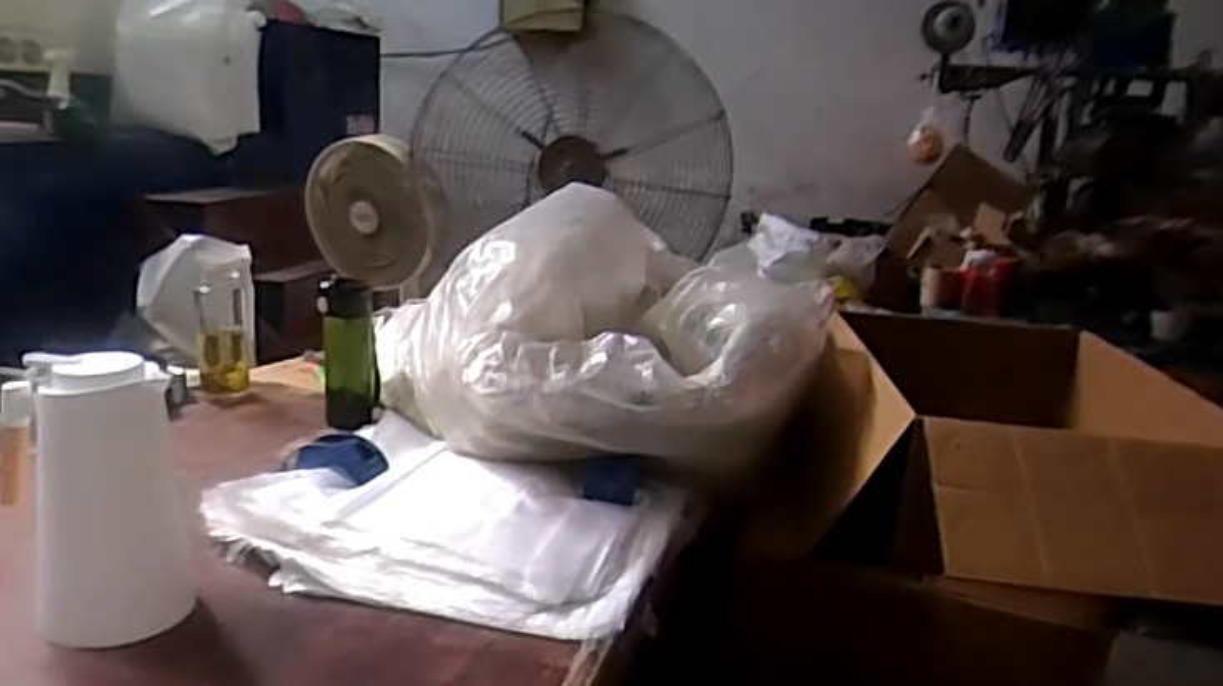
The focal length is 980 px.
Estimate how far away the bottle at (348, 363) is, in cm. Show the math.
Edge pixels: (343, 277), (355, 430)
Actual size ≈ 22.3 cm
Size in pixels = √((355 − 343)² + (430 − 277)²) = 153 px
Distance from the camera = focal length × actual size ÷ size in pixels = 980 × 22.3 ÷ 153 = 142.8 cm
